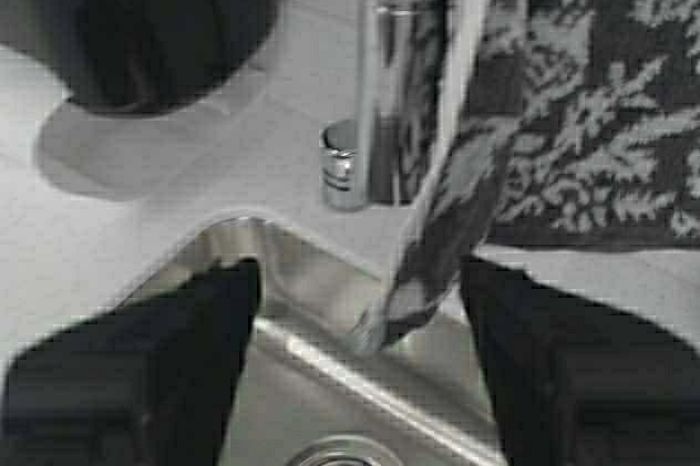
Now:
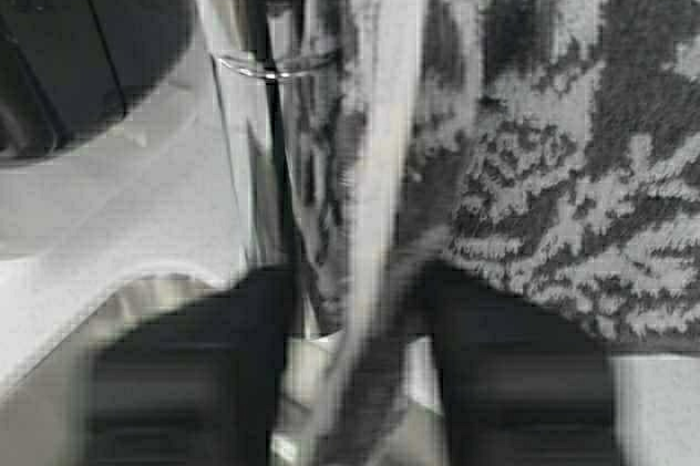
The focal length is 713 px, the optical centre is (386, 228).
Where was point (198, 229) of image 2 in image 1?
[271, 182]
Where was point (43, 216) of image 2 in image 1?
[144, 170]
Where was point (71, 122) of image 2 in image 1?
[188, 86]
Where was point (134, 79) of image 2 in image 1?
[231, 56]
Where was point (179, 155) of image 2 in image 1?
[256, 123]
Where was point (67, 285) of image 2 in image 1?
[167, 222]
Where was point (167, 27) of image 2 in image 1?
[258, 16]
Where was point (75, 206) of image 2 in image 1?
[170, 163]
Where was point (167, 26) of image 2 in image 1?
[259, 15]
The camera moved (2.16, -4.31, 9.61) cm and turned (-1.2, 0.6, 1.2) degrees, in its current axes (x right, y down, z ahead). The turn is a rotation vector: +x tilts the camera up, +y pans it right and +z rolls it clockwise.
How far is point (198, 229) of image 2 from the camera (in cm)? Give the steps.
Same point in image 1: (271, 182)
Lens distortion: small
Without the rotation = (271, 182) rotated by (1.2, -0.6, -1.2) degrees = (262, 169)
Shift in x = 262 − 198 = 64 px
Pixels from centre = 262 − 386 = -124 px
Depth = (focal length × move right − pixels from centre × move ahead) ÷ shift = (713 × 2.16 − (-124) × 9.61) ÷ 64 = (1540.08 − (-1191.64)) ÷ 64 = 2731.72 ÷ 64 = 42.7 cm
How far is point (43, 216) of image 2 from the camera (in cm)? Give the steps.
Same point in image 1: (144, 170)
Lens distortion: small
Without the rotation = (144, 170) rotated by (1.2, -0.6, -1.2) degrees = (134, 160)
Shift in x = 134 − 43 = 91 px
Pixels from centre = 134 − 386 = -252 px
Depth = (focal length × move right − pixels from centre × move ahead) ÷ shift = (713 × 2.16 − (-252) × 9.61) ÷ 91 = (1540.08 − (-2421.72)) ÷ 91 = 3961.8 ÷ 91 = 43.5 cm
